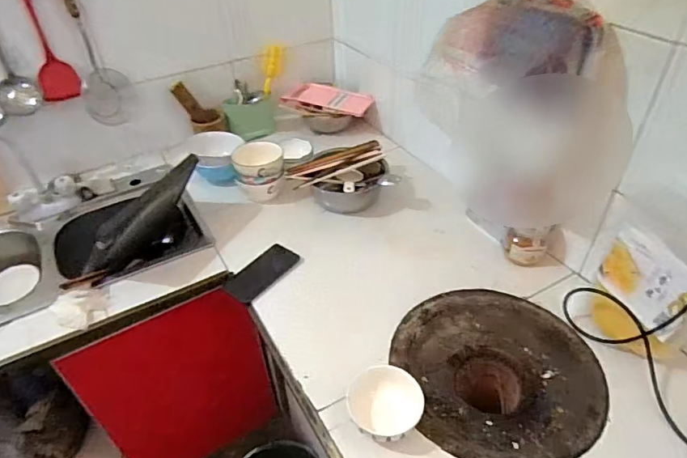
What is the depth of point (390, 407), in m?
0.700
